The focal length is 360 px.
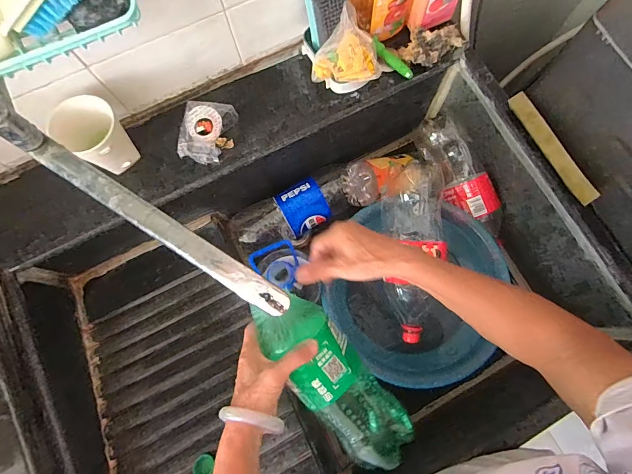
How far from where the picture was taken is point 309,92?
0.613m

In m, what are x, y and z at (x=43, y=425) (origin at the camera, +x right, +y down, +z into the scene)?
(-0.365, 0.254, 0.507)

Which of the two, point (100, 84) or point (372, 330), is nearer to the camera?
point (100, 84)

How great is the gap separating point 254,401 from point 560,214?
0.565 metres

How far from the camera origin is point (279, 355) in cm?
39.3

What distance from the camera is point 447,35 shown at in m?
0.604

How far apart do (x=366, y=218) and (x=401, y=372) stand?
29.4 centimetres

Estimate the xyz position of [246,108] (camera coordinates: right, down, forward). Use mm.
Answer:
(-113, -213, 603)

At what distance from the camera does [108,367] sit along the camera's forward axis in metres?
0.632

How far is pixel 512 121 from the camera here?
588 millimetres

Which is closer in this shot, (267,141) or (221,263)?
(221,263)

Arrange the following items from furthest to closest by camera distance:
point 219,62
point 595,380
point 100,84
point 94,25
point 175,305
point 175,305, point 219,62, point 100,84, point 94,25, point 595,380

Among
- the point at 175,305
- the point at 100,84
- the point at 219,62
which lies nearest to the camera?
the point at 100,84

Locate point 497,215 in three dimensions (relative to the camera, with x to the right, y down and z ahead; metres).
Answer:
(0.400, -0.046, 0.755)

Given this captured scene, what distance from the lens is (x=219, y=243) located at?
28.02 inches

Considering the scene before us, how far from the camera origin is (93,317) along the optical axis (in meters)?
0.684

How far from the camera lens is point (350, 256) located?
1.271ft

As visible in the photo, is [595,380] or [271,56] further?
[271,56]

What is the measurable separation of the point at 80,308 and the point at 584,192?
87.5 centimetres

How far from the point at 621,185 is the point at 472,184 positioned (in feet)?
0.795

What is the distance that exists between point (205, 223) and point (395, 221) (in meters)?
0.376

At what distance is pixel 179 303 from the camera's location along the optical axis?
0.668 meters

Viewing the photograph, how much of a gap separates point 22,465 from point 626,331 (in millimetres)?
895
